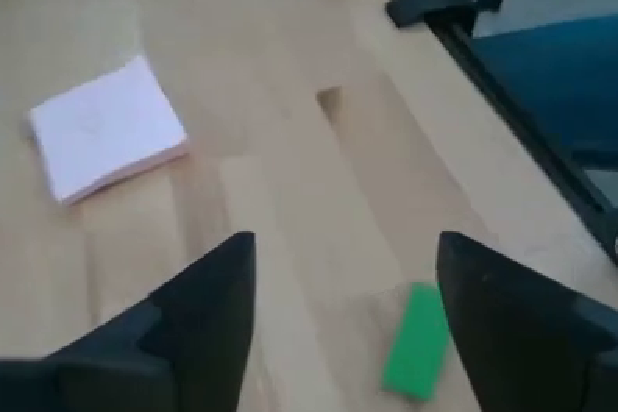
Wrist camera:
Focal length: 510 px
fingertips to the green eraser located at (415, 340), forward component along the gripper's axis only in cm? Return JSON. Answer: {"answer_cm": 7.3}
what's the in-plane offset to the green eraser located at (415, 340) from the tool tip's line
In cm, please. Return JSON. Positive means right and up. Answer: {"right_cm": 3.5, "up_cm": -8.1}
